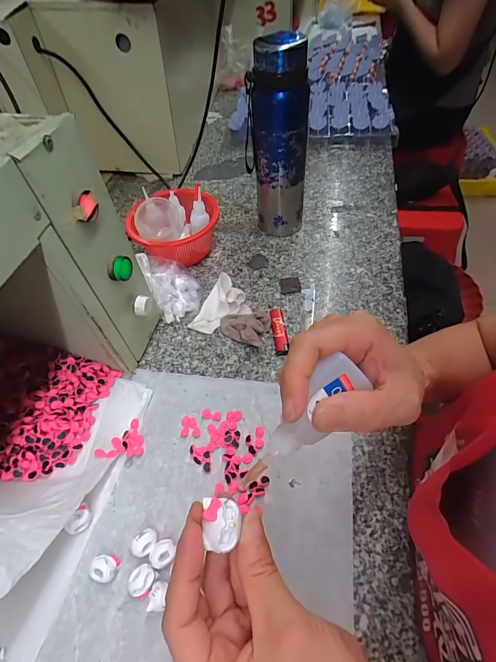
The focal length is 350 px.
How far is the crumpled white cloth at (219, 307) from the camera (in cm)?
52.6
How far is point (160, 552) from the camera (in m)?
0.328
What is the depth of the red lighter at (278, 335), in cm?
49.4
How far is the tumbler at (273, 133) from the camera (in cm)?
53.4
